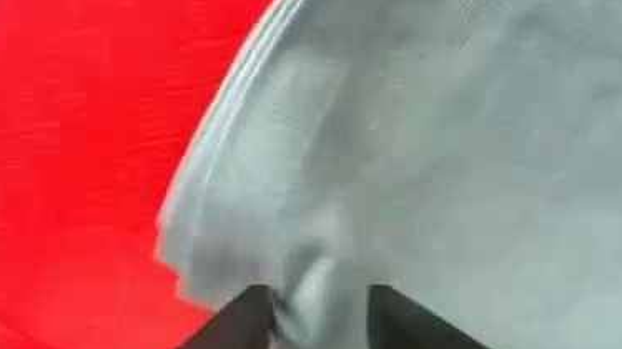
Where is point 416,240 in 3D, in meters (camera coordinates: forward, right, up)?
(0.115, 0.022, -0.014)

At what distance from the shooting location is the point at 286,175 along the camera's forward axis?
10.9cm

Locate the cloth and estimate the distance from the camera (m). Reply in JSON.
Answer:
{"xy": [320, 308], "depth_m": 0.113}

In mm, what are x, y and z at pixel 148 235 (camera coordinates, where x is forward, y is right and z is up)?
(118, -36, -14)

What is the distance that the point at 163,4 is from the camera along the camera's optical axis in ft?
0.353

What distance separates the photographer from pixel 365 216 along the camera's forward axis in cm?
11.3

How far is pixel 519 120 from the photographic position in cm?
10.9

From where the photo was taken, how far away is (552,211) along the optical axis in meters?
0.114

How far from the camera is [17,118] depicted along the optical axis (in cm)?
11.1

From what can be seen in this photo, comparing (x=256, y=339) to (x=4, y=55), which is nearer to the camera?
(x=256, y=339)

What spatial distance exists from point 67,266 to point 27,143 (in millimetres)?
29

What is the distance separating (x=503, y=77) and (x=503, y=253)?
3.7 cm

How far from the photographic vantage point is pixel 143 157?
114 millimetres

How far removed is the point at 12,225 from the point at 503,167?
107mm

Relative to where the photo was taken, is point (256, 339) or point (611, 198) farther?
point (611, 198)

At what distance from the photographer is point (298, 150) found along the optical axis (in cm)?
10.8

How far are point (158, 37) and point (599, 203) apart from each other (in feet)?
0.314
